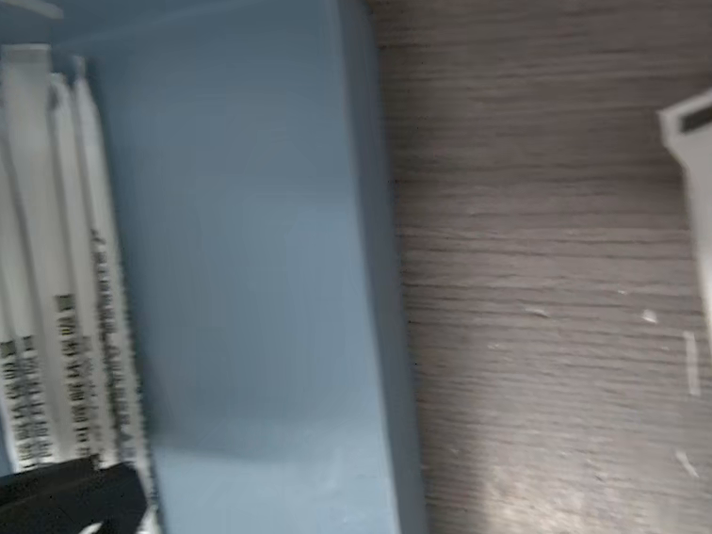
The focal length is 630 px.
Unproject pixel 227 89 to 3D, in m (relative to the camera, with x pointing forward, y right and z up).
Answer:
(0.205, -0.038, 0.052)

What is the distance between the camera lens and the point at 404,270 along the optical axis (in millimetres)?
190

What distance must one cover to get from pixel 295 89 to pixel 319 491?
0.12 metres

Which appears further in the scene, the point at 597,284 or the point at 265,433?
the point at 265,433

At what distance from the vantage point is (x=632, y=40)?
15.2 centimetres

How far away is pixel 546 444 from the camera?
0.589 feet

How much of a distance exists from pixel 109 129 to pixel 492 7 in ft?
0.44

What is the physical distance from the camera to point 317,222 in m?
0.20

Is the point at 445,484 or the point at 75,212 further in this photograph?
the point at 75,212

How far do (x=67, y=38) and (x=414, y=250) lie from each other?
5.21 inches

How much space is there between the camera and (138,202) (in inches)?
8.95

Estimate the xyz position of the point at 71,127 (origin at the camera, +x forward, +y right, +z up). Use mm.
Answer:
(229, -94, 44)

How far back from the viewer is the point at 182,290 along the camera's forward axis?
224 mm

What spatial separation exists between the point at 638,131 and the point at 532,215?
0.113ft

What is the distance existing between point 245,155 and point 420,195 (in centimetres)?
5.8

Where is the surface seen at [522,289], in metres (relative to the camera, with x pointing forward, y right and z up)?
(0.175, 0.048, -0.006)

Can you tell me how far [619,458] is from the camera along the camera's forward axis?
0.17 meters

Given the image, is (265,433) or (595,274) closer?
(595,274)

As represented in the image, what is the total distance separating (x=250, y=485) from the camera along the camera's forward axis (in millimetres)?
224

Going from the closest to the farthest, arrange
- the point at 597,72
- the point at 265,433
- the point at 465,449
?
the point at 597,72
the point at 465,449
the point at 265,433

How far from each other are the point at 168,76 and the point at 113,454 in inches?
4.92

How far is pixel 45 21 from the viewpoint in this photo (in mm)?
209

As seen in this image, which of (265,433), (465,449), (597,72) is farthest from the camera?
(265,433)
